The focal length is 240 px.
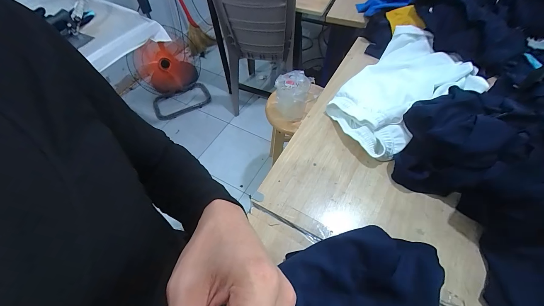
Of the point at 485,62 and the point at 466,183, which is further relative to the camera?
the point at 485,62

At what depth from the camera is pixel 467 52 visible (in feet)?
2.599

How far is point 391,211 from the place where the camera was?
535mm

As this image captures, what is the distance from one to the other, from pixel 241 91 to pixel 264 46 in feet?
1.996

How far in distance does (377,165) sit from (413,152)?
85 millimetres

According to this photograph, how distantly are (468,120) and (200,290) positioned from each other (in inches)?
23.27

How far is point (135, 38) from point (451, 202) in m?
1.480

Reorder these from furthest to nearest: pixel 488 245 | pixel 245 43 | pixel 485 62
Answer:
pixel 245 43, pixel 485 62, pixel 488 245

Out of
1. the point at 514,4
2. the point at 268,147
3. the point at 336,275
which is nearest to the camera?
the point at 336,275

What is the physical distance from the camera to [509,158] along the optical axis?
0.435m

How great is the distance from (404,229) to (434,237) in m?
0.058

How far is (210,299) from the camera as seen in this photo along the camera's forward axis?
159 mm

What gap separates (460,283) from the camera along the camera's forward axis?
1.493 feet

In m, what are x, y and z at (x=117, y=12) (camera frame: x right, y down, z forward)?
(-0.775, -0.708, 1.211)

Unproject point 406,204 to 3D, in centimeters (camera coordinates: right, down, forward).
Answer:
(30.6, 11.6, 54.5)

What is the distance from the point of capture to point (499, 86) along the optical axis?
1.952 ft

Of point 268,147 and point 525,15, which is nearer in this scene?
point 525,15

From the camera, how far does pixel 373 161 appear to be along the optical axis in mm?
608

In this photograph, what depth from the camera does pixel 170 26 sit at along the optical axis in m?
2.103

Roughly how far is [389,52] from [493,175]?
1.696ft

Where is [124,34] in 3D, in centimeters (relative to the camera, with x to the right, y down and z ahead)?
(-76.5, -61.3, 124.6)

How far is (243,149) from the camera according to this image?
1.768 m

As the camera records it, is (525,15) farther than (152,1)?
No
